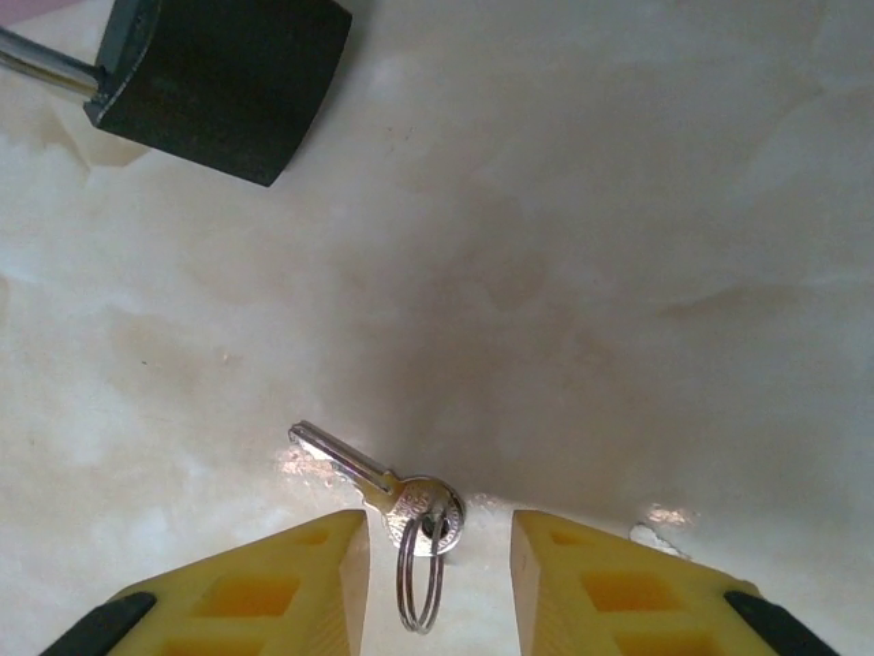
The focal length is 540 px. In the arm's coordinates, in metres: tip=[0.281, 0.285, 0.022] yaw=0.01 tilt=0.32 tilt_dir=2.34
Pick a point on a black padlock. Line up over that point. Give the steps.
Black padlock: at (219, 82)
Where the gripper would land: (455, 497)
Error right in the image ~ -0.030 m
Error up in the image ~ 0.073 m
Image right, in the arm's axes = (cos(yaw), sin(yaw)) = (cos(0.01), sin(0.01)) = (1.000, 0.010)
Image up, in the arm's axes = (-sin(yaw), cos(yaw)) = (-0.010, 1.000)
Move = error right * image right + error up * image up = -0.030 * (1.000, 0.010) + 0.073 * (-0.010, 1.000) = (-0.031, 0.073) m
New position = tip + move = (0.281, 0.285) + (-0.031, 0.073) = (0.250, 0.358) m
Distance to move = sqrt((-0.031)**2 + 0.073**2) = 0.079 m
Lined up to begin with (within 0.02 m)? 0.079 >= 0.02, so no
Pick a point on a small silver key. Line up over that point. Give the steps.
Small silver key: at (358, 472)
Where the gripper would land: (455, 497)
Error right in the image ~ -0.020 m
Error up in the image ~ 0.003 m
Image right, in the arm's axes = (cos(yaw), sin(yaw)) = (cos(0.01), sin(0.01)) = (1.000, 0.010)
Image up, in the arm's axes = (-sin(yaw), cos(yaw)) = (-0.010, 1.000)
Move = error right * image right + error up * image up = -0.020 * (1.000, 0.010) + 0.003 * (-0.010, 1.000) = (-0.020, 0.003) m
New position = tip + move = (0.281, 0.285) + (-0.020, 0.003) = (0.261, 0.288) m
Distance to move = sqrt((-0.020)**2 + 0.003**2) = 0.02022 m
Lined up to begin with (within 0.02 m)? 0.02022 >= 0.02, so no
